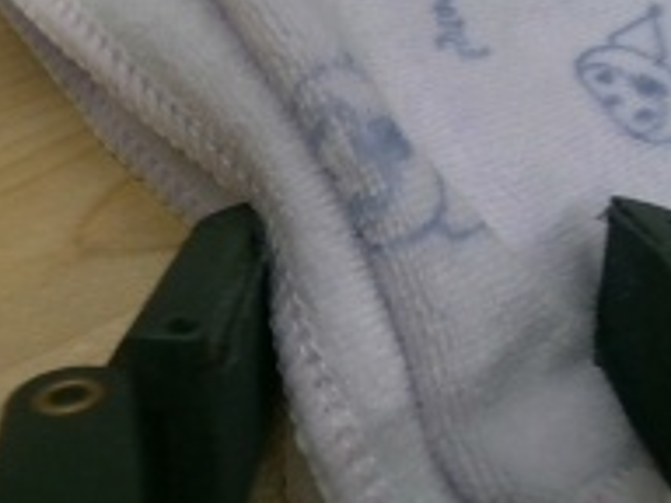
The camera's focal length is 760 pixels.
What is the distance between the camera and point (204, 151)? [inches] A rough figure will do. Around 4 inches.
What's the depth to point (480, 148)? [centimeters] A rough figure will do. Approximately 10 centimeters.
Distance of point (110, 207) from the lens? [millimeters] Around 113 millimeters.
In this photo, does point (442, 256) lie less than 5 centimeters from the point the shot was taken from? no
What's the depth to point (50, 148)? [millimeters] 117 millimeters.
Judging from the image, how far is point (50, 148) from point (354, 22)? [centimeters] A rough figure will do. 5 centimeters
